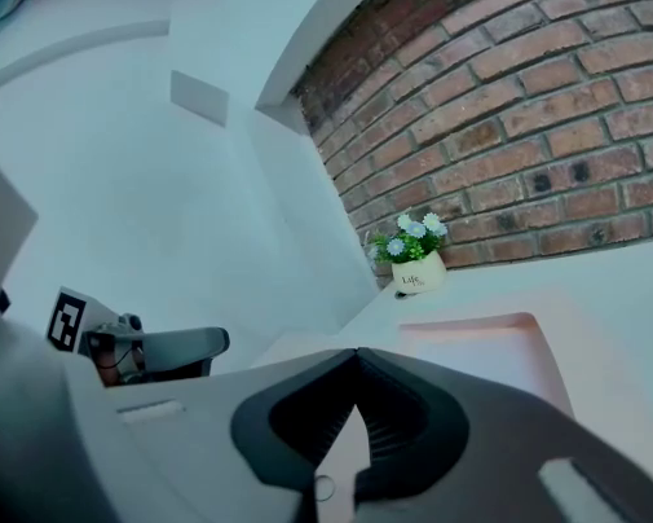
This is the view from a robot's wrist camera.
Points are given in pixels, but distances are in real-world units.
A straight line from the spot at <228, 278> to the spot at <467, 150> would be 67 centimetres long.
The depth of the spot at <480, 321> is 19 centimetres.
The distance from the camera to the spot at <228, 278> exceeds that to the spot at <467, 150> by 28 centimetres.
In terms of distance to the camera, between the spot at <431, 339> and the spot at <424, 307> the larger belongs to the spot at <424, 307>.
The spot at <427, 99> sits 29 centimetres from the camera.
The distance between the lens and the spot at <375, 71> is 33 centimetres.
